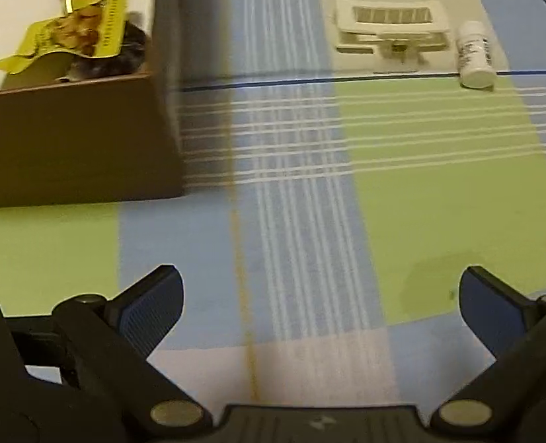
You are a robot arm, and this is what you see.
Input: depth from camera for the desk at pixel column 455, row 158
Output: Around 31.5 cm
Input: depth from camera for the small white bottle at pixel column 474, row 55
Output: Around 32.1 cm
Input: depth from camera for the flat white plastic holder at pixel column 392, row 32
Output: Around 32.1 cm
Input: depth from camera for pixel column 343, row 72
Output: Around 34.0 cm
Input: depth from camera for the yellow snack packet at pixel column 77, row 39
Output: Around 29.8 cm
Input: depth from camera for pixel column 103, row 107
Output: Around 20.4 cm
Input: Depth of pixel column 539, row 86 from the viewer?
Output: Around 34.3 cm
